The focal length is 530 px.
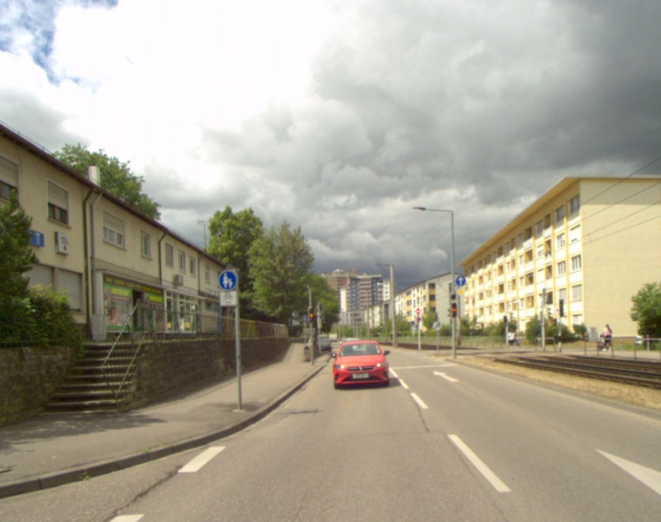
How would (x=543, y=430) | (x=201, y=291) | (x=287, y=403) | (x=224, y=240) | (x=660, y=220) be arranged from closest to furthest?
(x=543, y=430), (x=287, y=403), (x=201, y=291), (x=660, y=220), (x=224, y=240)

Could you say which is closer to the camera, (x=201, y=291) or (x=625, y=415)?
(x=625, y=415)

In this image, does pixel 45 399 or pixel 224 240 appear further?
pixel 224 240

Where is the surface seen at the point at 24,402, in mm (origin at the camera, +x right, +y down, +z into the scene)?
(-5863, 2762, 10237)

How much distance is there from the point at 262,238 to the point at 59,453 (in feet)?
160

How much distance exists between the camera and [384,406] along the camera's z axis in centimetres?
1224

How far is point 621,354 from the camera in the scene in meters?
27.9

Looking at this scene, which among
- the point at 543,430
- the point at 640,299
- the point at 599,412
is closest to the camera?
the point at 543,430

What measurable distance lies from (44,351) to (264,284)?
1355 inches

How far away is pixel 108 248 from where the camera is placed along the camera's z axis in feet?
78.3

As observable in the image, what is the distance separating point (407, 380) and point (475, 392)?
16.3 feet

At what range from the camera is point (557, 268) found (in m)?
51.7

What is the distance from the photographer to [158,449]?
25.0ft

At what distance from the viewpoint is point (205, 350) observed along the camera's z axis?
1839 cm

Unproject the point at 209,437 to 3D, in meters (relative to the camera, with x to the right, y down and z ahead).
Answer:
(-2.02, 2.96, 8.63)

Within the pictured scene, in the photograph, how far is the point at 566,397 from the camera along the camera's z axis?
1125 cm

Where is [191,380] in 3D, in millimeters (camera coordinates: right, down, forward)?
(-4210, 3668, 16055)

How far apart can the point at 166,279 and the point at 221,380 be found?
1373 centimetres

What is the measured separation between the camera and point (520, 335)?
57.5 m

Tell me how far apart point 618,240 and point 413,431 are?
43632 mm

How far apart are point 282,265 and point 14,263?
36.6 meters

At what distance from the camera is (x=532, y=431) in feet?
26.8

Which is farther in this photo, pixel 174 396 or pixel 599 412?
pixel 174 396
